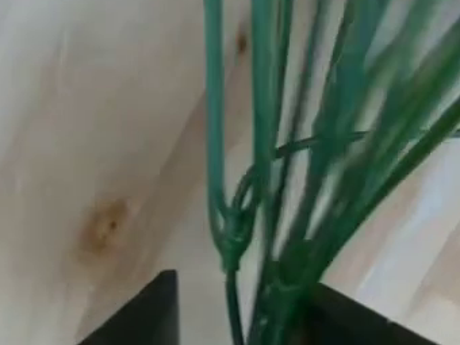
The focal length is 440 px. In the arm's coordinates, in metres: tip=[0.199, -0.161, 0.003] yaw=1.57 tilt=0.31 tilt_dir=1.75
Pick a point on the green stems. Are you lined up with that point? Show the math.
Green stems: at (269, 229)
Spot straight below the gripper: (211, 267)
Offset right in the image ~ 0.013 m
Offset up in the image ~ 0.012 m
Image right, in the arm's axes = (cos(yaw), sin(yaw)) = (cos(1.57), sin(1.57)) = (0.001, 1.000)
Image up, in the arm's axes = (-sin(yaw), cos(yaw)) = (-1.000, 0.001)
Move = offset right * image right + offset up * image up = 0.013 * (0.001, 1.000) + 0.012 * (-1.000, 0.001) = (-0.012, 0.013) m
New position = tip + move = (0.199, -0.161) + (-0.012, 0.013) = (0.187, -0.148) m
Length of the move = sqrt((-0.012)**2 + 0.013**2) = 0.018 m
Lined up (within 0.02 m)? 0.018 < 0.02, so yes
